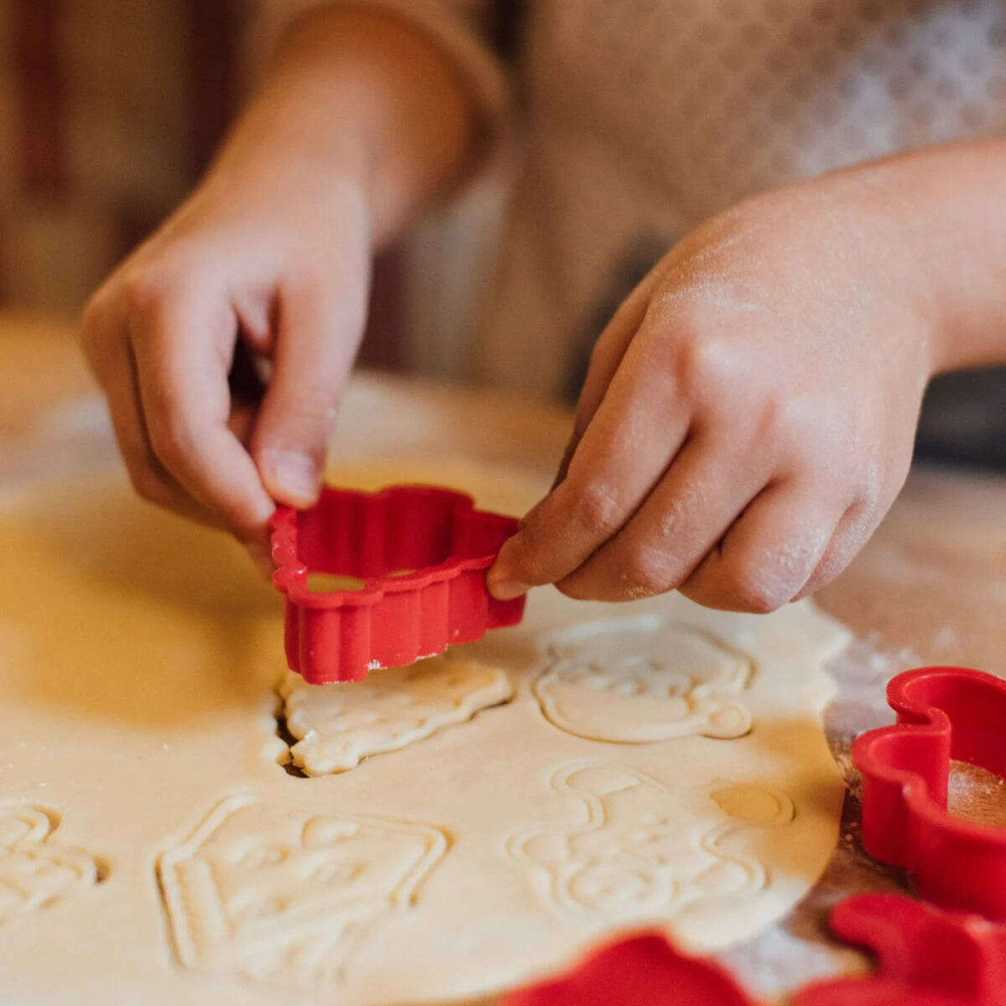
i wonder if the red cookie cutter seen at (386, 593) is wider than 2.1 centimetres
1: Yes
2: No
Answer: 1
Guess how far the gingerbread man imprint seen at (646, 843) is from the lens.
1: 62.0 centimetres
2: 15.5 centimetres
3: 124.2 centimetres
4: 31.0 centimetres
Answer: 4
